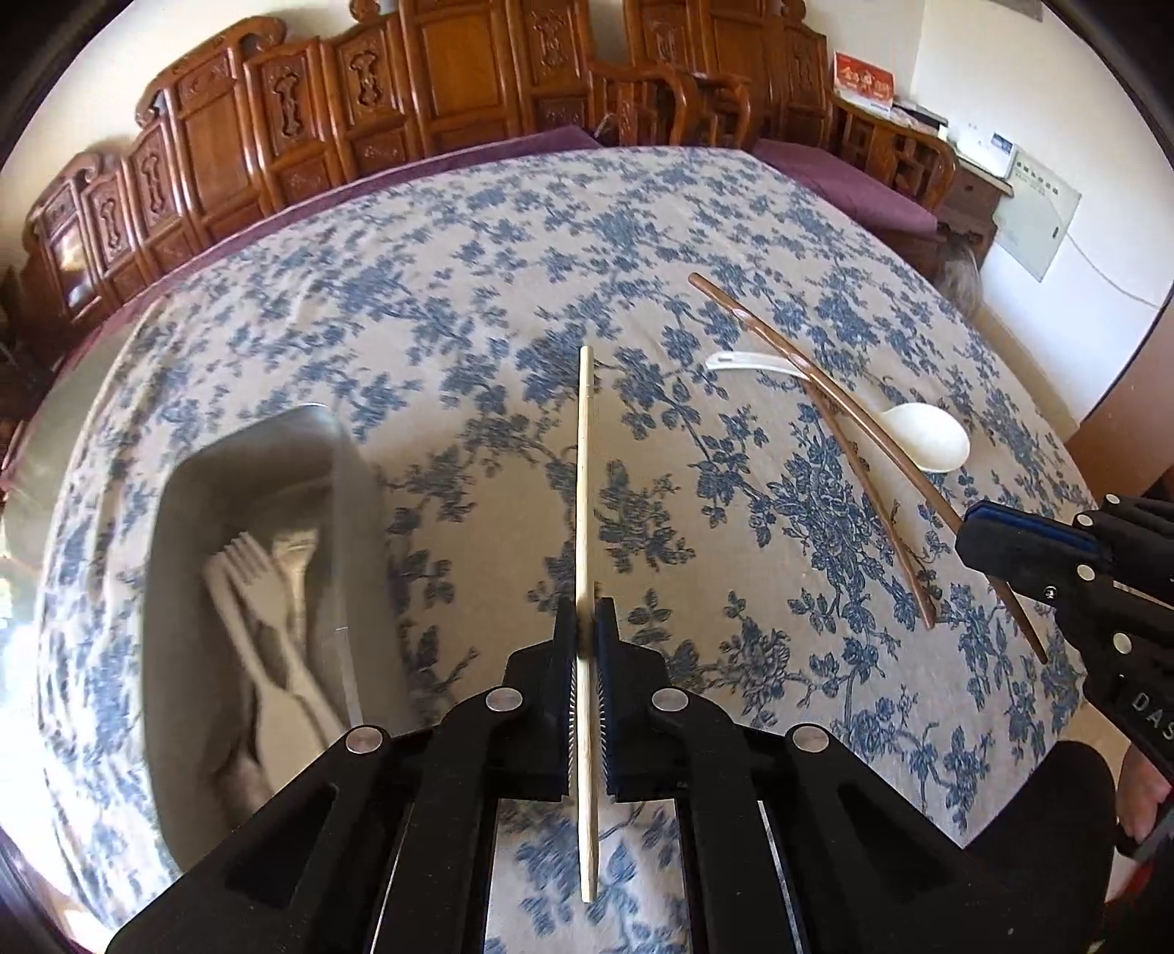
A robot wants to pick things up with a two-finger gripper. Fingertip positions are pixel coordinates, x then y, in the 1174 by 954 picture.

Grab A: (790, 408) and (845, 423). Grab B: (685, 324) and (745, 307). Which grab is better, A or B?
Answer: A

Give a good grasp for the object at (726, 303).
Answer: [[732, 402], [821, 364]]

